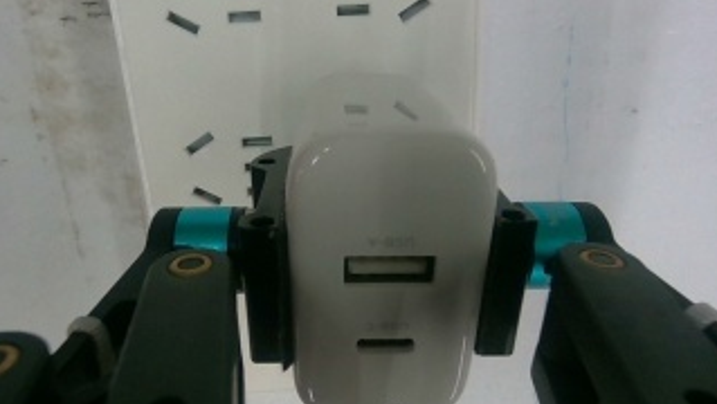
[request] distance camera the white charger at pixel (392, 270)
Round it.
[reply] 3 in
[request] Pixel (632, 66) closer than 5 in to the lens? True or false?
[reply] false
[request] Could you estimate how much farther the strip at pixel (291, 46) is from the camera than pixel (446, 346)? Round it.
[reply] 1 in
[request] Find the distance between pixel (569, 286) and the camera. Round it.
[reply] 3 in
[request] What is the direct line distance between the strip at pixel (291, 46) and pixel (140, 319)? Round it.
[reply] 3 in
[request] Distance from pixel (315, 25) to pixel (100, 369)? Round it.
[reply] 3 in
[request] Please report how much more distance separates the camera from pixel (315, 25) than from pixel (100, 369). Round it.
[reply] 2 in
